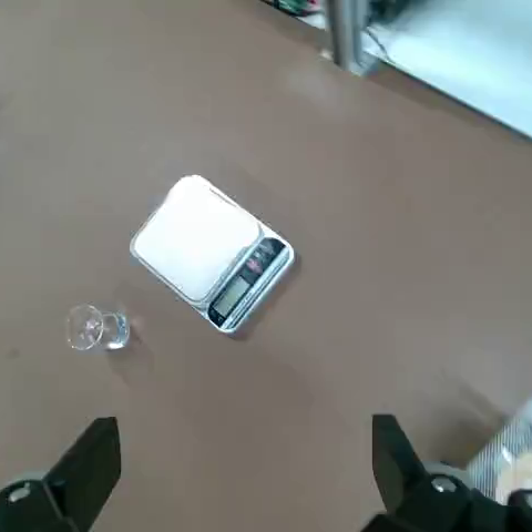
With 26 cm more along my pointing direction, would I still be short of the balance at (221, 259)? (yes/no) yes
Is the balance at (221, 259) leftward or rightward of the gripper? left
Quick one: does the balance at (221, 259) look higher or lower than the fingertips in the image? higher
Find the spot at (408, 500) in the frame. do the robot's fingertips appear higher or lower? higher
